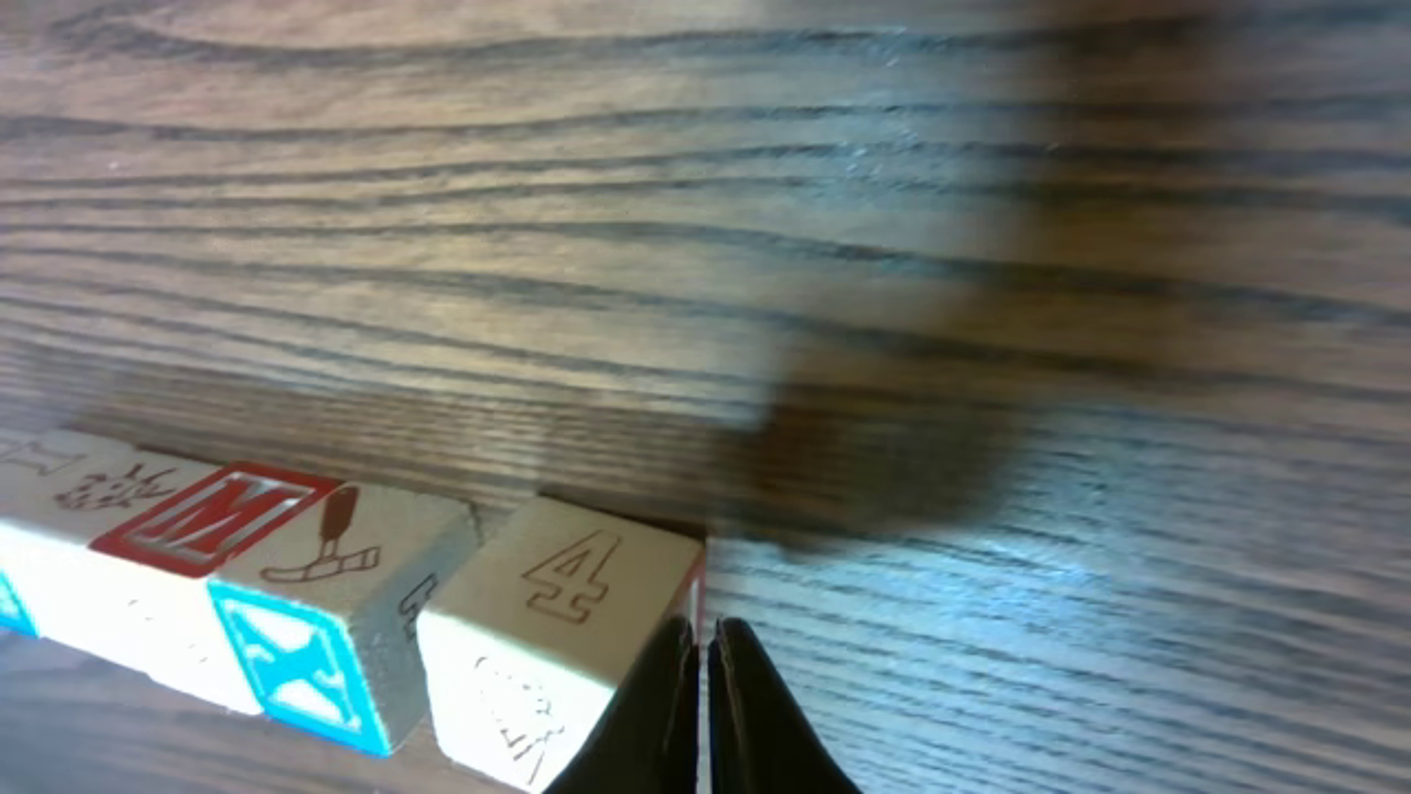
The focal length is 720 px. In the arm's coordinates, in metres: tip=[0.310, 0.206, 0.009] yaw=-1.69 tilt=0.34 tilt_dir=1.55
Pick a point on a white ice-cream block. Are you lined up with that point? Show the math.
White ice-cream block: at (536, 625)
Where the gripper would land: (737, 571)
Offset right in the picture ~ -0.020 m
Offset up in the picture ~ 0.004 m
Picture right, in the arm's axes = (cos(yaw), sin(yaw)) = (cos(-1.69), sin(-1.69)) = (-0.119, -0.993)
Picture up, in the arm's axes = (-sin(yaw), cos(yaw)) = (0.993, -0.119)
Move = offset right * picture right + offset up * picture up = -0.020 * (-0.119, -0.993) + 0.004 * (0.993, -0.119) = (0.006, 0.019) m
New position = tip + move = (0.310, 0.206) + (0.006, 0.019) = (0.316, 0.225) m
Length of the move = sqrt(0.006**2 + 0.019**2) = 0.01992 m
Lined up (within 0.02 m)? 0.01992 < 0.02, so yes
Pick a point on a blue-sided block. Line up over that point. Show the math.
Blue-sided block: at (292, 642)
Where the gripper would land: (737, 571)
Offset right in the picture ~ -0.061 m
Offset up in the picture ~ -0.009 m
Picture right, in the arm's axes = (cos(yaw), sin(yaw)) = (cos(-1.69), sin(-1.69)) = (-0.119, -0.993)
Picture up, in the arm's axes = (-sin(yaw), cos(yaw)) = (0.993, -0.119)
Move = offset right * picture right + offset up * picture up = -0.061 * (-0.119, -0.993) + (-0.009) * (0.993, -0.119) = (-0.002, 0.062) m
New position = tip + move = (0.310, 0.206) + (-0.002, 0.062) = (0.308, 0.268) m
Length of the move = sqrt((-0.002)**2 + 0.062**2) = 0.062 m
Lined up before moving (within 0.02 m)? 0.062 >= 0.02, so no
